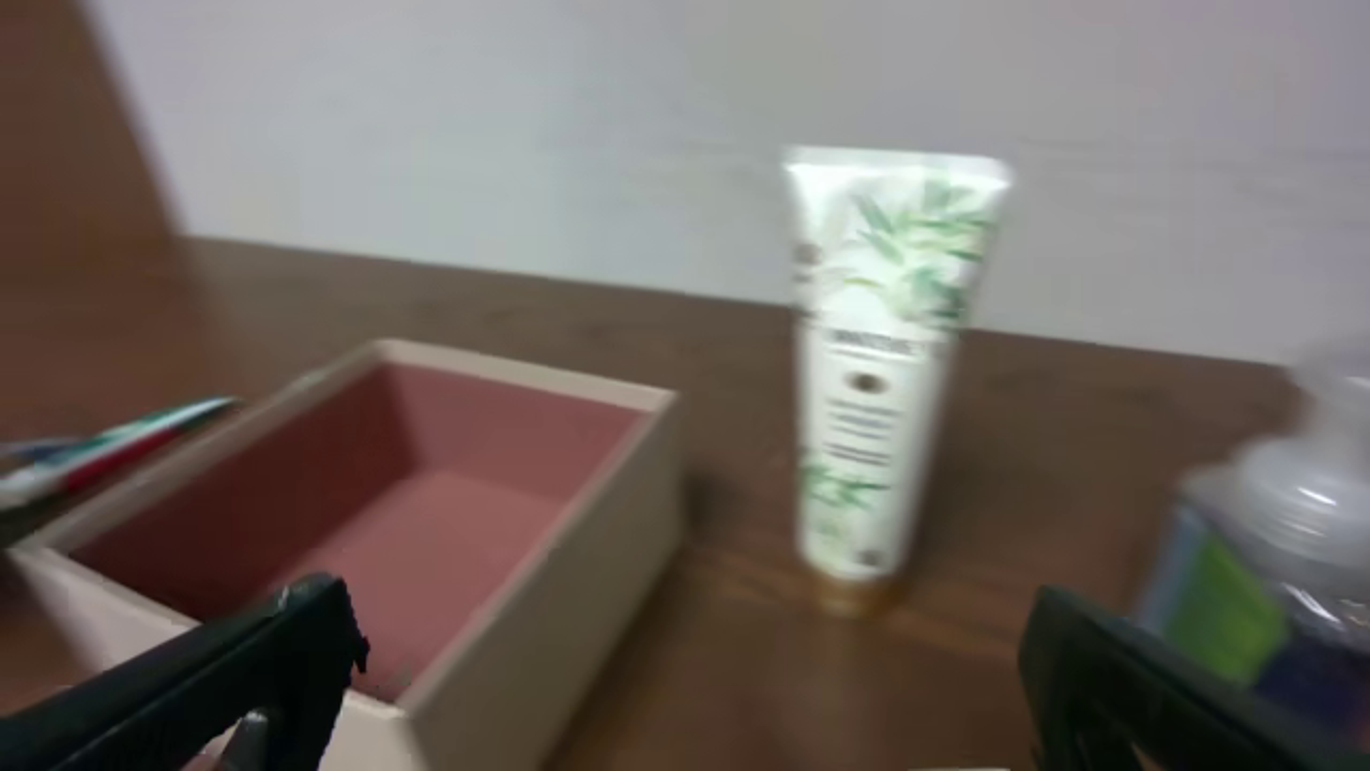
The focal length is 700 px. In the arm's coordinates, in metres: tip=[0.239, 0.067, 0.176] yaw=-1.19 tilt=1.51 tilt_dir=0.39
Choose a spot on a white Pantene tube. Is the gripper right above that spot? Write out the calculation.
White Pantene tube: at (895, 206)
Spot straight below the gripper: below the picture
Gap right in the picture ≈ 0.077 m
Gap up in the picture ≈ 0.184 m
Picture right, in the arm's axes = (cos(yaw), sin(yaw)) = (cos(-1.19), sin(-1.19)) = (0.372, -0.928)
Picture up, in the arm's axes = (-sin(yaw), cos(yaw)) = (0.928, 0.372)
Move = gap right × picture right + gap up × picture up = 0.077 × (0.372, -0.928) + 0.184 × (0.928, 0.372) = (0.199, -0.003) m
Goal = tip + move = (0.239, 0.067) + (0.199, -0.003) = (0.438, 0.064) m
Distance to move = √(0.199² + (-0.003)²) = 0.199 m
Lined up (within 0.02 m)? 0.199 ≥ 0.02, so no
